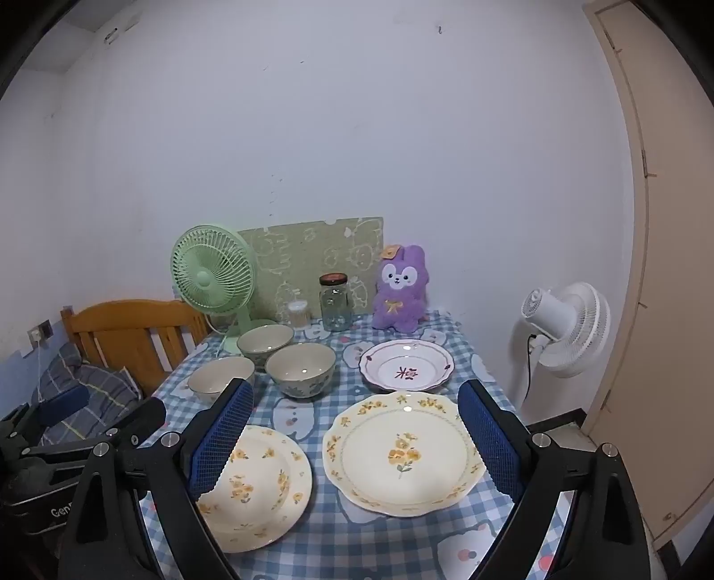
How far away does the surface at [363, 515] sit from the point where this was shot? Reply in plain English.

24.9 centimeters, roughly.

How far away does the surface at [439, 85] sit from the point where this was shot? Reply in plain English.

55.9 centimeters, roughly.

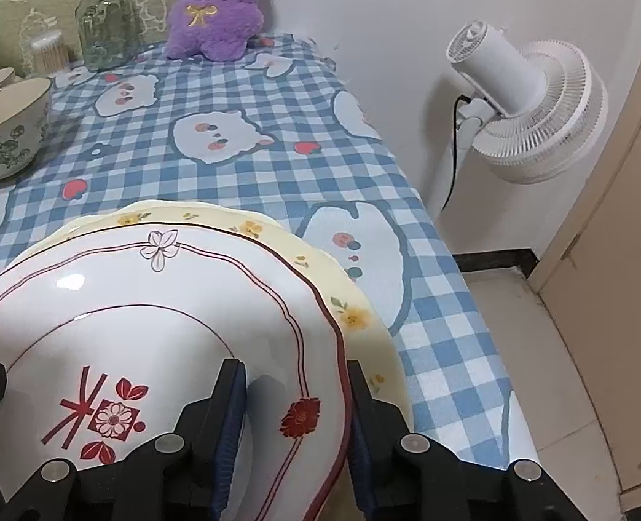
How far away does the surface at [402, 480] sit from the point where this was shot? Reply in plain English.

7.1 centimeters, roughly.

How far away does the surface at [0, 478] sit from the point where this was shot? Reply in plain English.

9.1 centimeters, roughly.

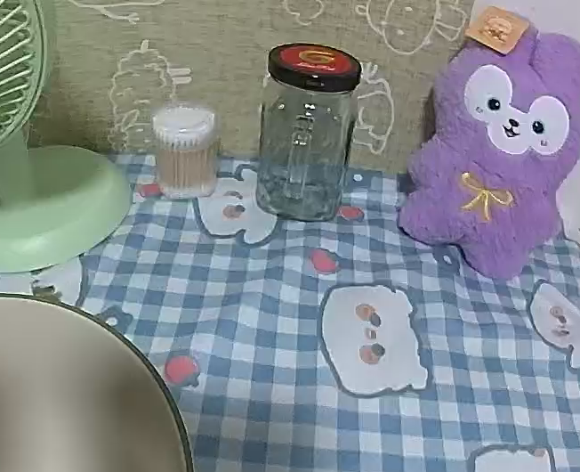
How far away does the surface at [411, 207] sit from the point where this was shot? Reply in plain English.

47.8 centimeters, roughly.

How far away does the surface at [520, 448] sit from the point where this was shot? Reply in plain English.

33.3 centimeters, roughly.

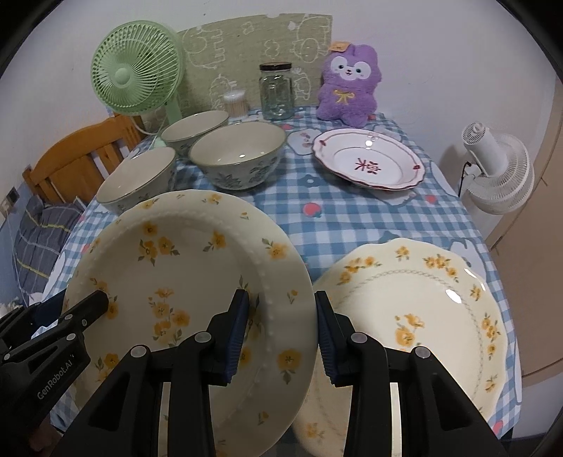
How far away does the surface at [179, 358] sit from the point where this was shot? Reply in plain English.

6.1 centimeters, roughly.

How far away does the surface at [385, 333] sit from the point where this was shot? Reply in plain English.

15.7 centimeters, roughly.

